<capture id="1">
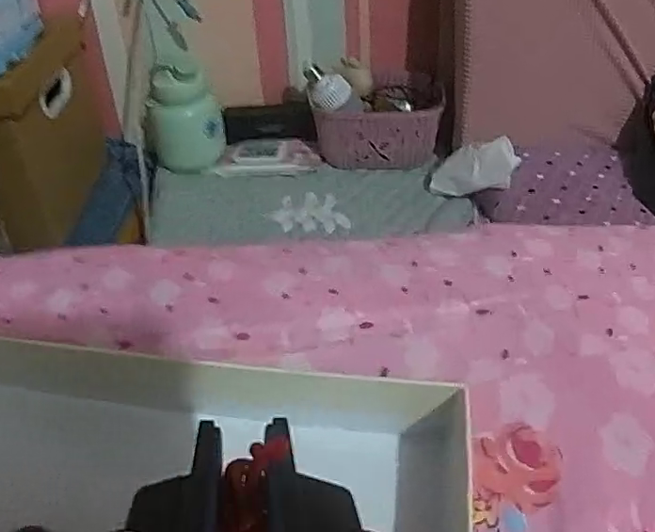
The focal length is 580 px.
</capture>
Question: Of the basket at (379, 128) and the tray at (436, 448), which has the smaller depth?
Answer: The tray is the nearer one.

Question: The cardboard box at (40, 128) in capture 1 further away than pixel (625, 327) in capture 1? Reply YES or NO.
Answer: YES

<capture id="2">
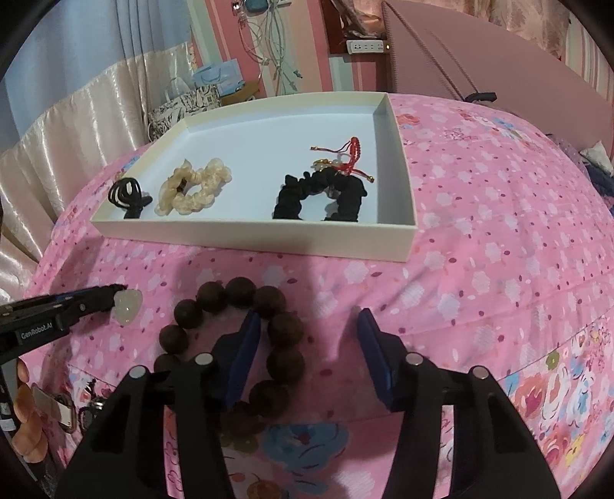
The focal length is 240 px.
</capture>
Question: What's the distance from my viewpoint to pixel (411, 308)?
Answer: Around 4.8 inches.

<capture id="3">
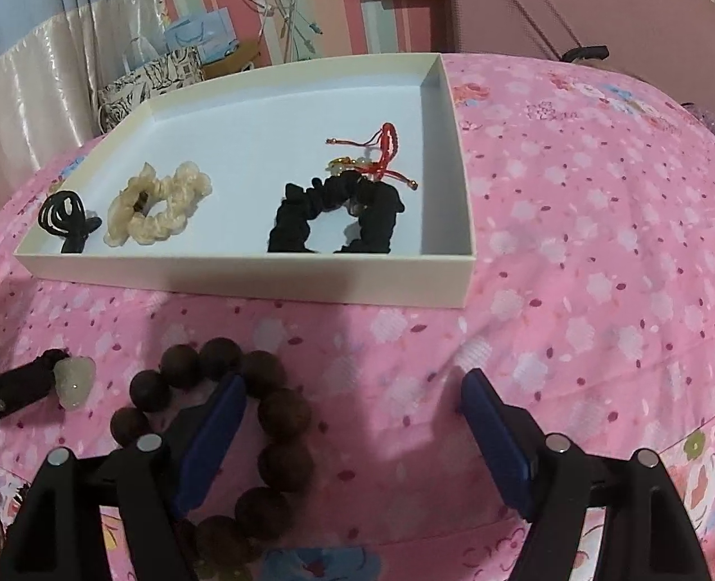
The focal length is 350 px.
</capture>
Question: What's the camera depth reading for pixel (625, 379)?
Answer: Maybe 4.3 inches.

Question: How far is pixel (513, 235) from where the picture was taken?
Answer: Somewhere near 6.3 inches.

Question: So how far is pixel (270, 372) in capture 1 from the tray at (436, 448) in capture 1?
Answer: Straight line: 2.6 inches.

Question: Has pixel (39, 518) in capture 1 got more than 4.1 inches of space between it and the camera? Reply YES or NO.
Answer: YES

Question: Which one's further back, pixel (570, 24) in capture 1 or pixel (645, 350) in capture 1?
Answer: I'd go with pixel (570, 24) in capture 1.

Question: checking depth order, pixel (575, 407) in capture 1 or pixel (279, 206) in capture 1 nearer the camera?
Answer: The nearer one is pixel (575, 407) in capture 1.

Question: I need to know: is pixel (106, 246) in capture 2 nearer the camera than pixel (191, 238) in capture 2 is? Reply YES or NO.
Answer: NO

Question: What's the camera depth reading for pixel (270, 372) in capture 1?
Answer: 7.8 inches.

